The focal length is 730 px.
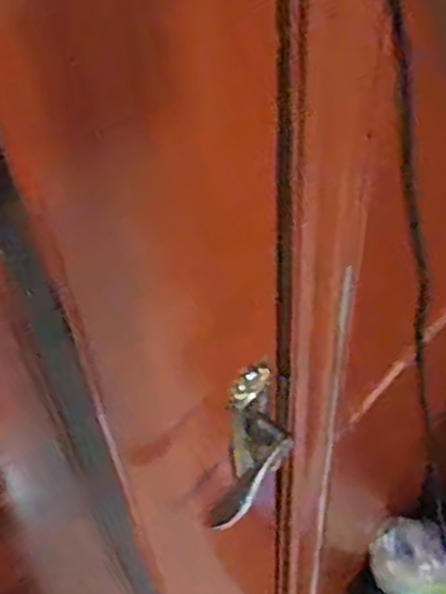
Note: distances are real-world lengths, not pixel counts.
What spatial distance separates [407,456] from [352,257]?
0.722 metres

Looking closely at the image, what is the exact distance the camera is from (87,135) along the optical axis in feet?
2.773

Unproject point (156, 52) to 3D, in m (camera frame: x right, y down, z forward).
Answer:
(-0.064, -0.246, 0.752)

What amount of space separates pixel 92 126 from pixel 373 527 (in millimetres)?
821

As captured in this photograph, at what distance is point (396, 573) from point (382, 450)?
0.220 metres

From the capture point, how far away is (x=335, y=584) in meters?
1.264

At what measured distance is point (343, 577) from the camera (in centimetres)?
125.7

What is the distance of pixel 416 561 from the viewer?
120.3 centimetres

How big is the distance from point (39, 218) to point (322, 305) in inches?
18.24

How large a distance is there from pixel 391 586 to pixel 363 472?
0.678 ft

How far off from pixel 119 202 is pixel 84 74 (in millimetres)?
175

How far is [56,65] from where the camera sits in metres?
0.785

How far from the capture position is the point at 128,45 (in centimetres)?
75.2

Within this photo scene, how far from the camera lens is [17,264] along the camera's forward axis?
344 millimetres

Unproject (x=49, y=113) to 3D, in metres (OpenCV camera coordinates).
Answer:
(-0.184, -0.199, 0.822)

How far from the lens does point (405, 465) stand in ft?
3.960

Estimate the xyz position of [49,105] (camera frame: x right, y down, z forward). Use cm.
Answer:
(-18.2, -20.6, 81.4)

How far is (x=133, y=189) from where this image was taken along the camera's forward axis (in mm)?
895
